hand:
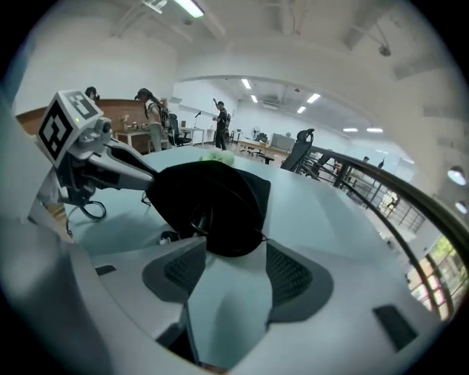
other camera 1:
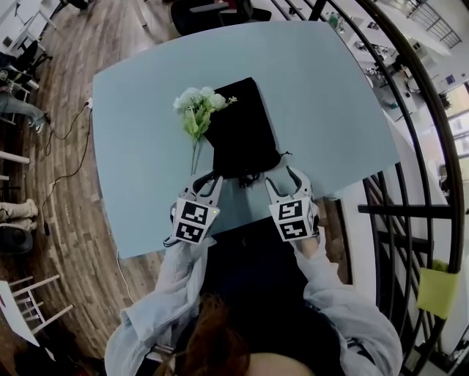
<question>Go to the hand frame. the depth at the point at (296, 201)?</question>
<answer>0.365 m.</answer>
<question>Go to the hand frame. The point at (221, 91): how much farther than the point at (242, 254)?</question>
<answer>3.979 m.</answer>
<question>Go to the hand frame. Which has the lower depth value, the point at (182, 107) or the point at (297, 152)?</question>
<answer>The point at (297, 152).</answer>
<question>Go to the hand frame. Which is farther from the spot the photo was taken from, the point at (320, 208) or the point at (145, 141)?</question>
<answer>The point at (145, 141).</answer>
